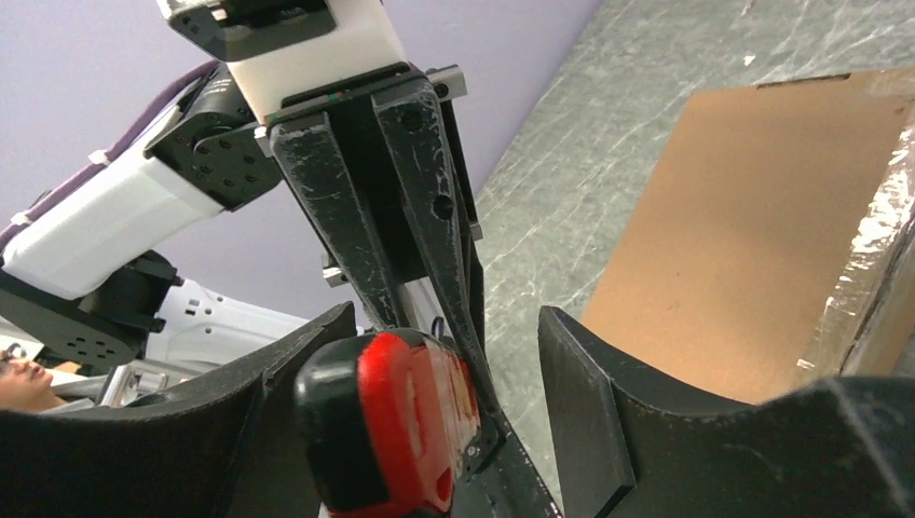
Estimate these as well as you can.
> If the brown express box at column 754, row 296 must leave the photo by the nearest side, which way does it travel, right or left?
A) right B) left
A
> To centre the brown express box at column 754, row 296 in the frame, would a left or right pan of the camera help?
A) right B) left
A
